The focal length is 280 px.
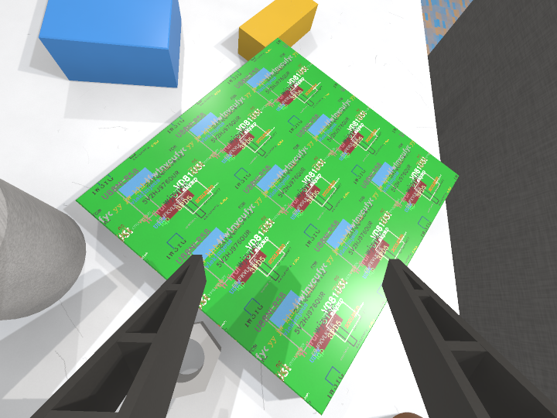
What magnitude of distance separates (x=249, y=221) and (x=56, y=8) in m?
0.217

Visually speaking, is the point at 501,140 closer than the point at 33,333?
No

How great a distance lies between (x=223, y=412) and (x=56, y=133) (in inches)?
9.58

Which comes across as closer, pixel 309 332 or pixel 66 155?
pixel 309 332

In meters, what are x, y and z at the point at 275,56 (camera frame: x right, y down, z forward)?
(-0.002, -0.133, 0.240)

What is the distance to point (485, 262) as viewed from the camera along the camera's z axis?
0.610 meters

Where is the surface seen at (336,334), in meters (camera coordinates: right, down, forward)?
(0.037, 0.080, 0.176)

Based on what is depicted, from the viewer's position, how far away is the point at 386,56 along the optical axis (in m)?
0.313

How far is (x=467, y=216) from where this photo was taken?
2.213 feet

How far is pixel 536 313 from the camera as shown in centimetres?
49.6

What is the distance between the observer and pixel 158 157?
0.632 feet

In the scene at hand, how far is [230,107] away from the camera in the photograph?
0.708 ft

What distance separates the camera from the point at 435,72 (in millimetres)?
876

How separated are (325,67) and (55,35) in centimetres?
23.2

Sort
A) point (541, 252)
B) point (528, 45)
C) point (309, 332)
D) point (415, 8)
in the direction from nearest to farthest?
point (309, 332), point (415, 8), point (541, 252), point (528, 45)

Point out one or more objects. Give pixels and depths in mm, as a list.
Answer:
- block (276,25): 259 mm
- nut (210,359): 172 mm
- box (280,212): 195 mm

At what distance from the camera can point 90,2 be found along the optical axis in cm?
21.4

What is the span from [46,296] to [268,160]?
16.7 cm
